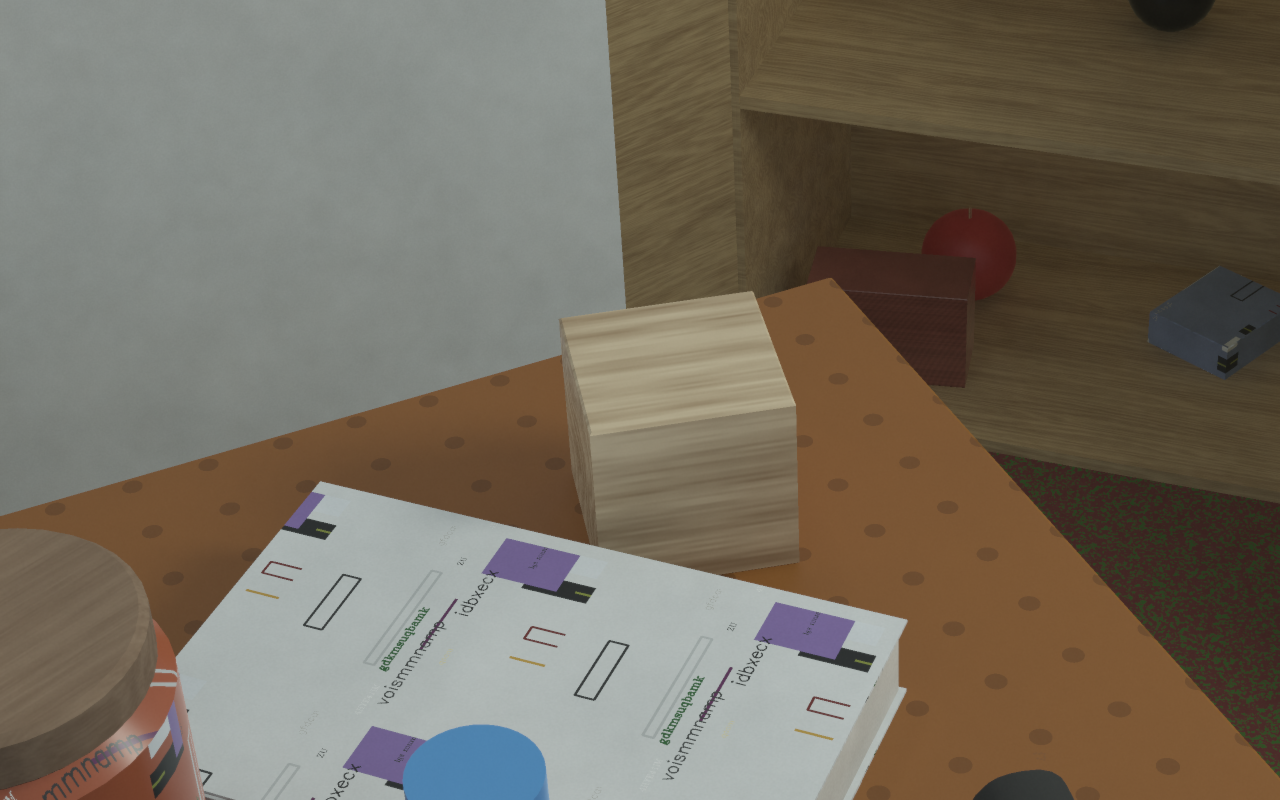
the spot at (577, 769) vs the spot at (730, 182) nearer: the spot at (577, 769)
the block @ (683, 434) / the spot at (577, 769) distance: 11 cm
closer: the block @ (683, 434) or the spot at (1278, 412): the block @ (683, 434)
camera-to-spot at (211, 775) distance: 71 cm
